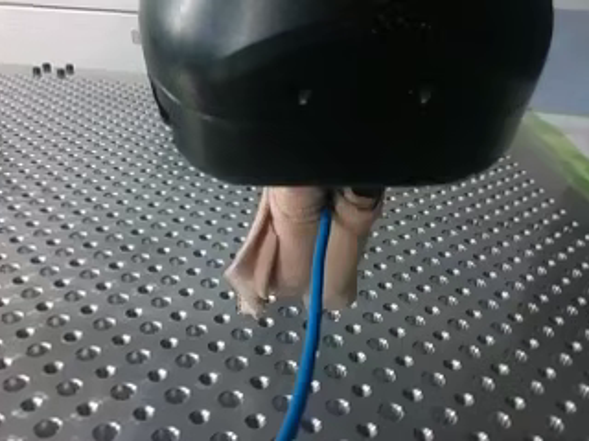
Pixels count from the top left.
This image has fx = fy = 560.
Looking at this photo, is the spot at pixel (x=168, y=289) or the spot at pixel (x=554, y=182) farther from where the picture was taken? spot at pixel (x=554, y=182)
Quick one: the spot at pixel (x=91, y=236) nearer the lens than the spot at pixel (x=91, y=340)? no
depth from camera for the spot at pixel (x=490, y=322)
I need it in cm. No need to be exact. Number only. 27
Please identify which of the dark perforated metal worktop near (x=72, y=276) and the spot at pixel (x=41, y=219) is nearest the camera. dark perforated metal worktop near (x=72, y=276)
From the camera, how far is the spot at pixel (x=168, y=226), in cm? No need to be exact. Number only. 34
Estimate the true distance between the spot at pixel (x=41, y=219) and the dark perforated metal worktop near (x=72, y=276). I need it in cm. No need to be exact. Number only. 7
